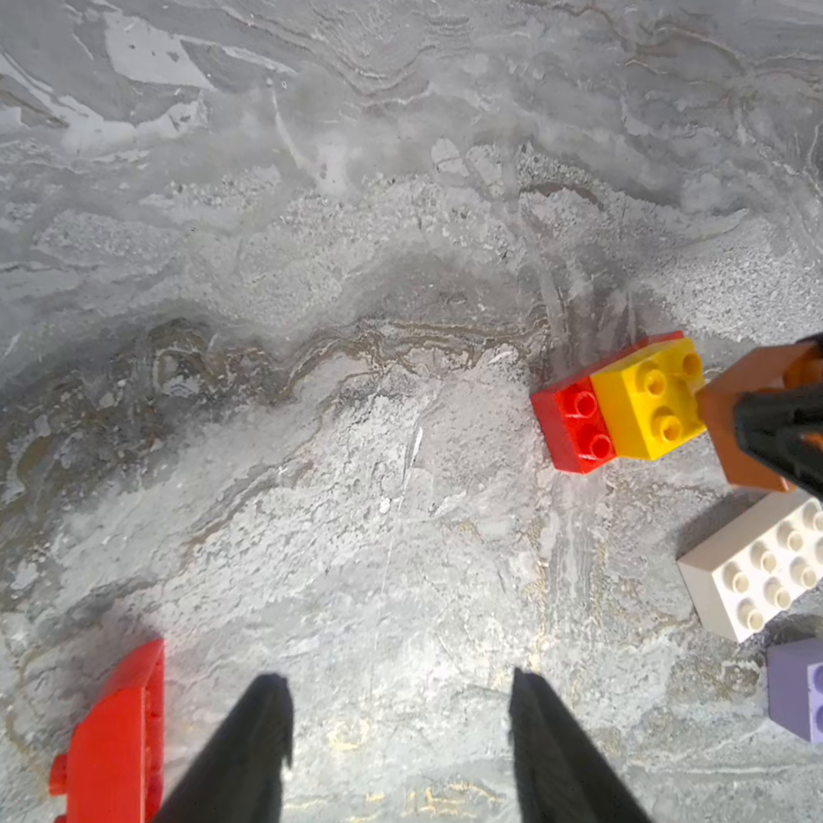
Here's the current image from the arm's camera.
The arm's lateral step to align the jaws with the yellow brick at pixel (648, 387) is eighty-six millimetres right.
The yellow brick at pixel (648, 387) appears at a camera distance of one hundred eighty-one millimetres.
